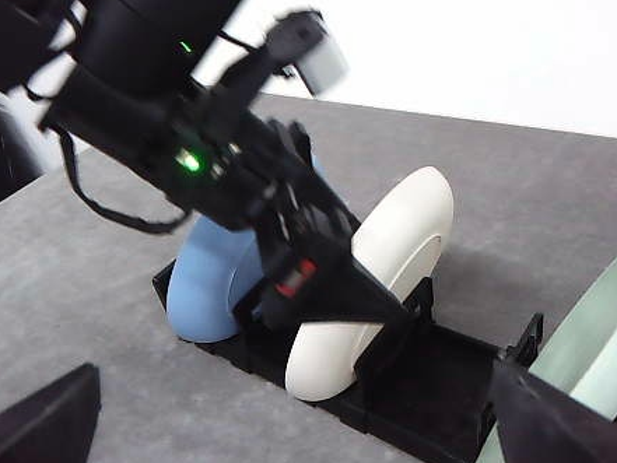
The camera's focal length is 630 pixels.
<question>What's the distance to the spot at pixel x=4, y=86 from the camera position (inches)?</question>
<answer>12.0 in</answer>
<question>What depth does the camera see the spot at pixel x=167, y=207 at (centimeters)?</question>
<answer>83.8 cm</answer>
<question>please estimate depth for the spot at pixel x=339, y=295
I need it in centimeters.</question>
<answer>36.4 cm</answer>
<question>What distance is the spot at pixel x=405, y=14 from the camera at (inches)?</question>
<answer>32.5 in</answer>
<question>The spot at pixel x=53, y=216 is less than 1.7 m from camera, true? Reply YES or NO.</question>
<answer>YES</answer>
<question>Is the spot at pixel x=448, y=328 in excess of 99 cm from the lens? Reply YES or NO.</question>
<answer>NO</answer>
